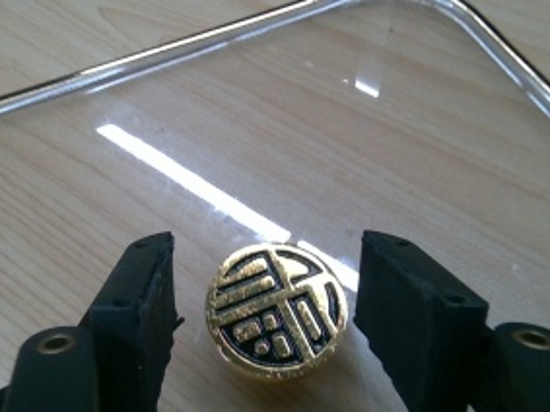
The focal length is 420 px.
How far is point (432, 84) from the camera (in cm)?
16.3
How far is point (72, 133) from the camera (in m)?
0.165
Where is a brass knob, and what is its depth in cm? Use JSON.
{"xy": [275, 300], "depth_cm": 10.2}
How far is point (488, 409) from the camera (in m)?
0.065
